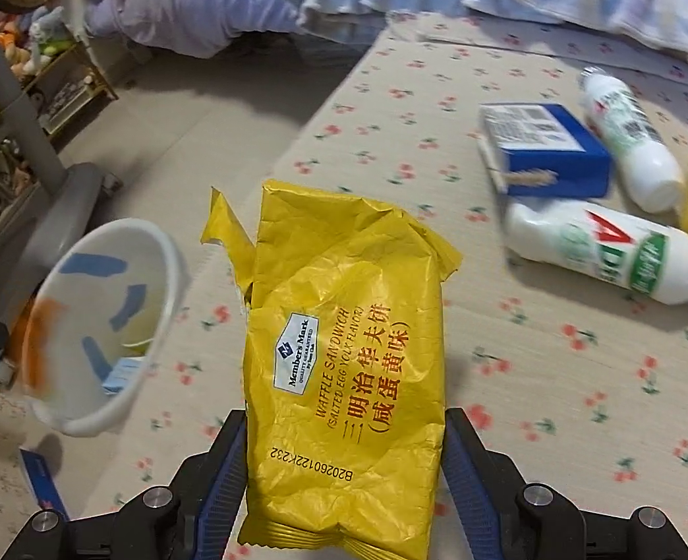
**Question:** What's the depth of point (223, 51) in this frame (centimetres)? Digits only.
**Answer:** 112.4

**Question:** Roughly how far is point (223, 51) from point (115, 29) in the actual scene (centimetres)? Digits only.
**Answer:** 44.4

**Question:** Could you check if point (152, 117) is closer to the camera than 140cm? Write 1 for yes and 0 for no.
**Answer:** 1

